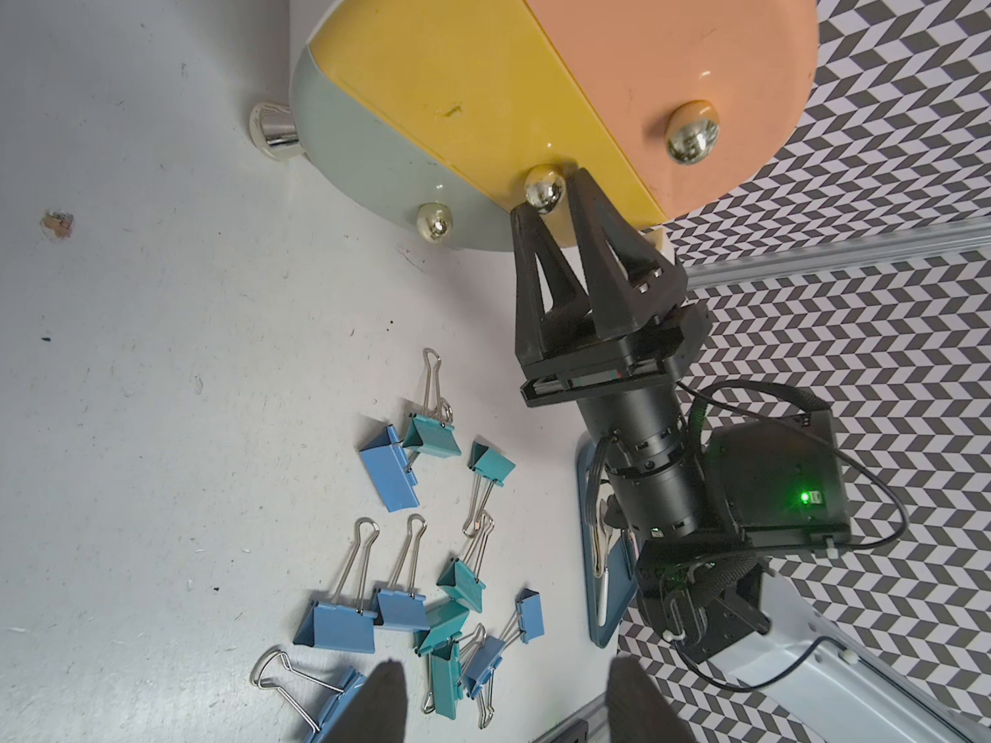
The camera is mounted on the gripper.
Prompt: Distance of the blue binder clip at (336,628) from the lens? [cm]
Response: 28

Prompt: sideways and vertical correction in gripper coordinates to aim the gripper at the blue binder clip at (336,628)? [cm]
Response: 9 left / 15 down

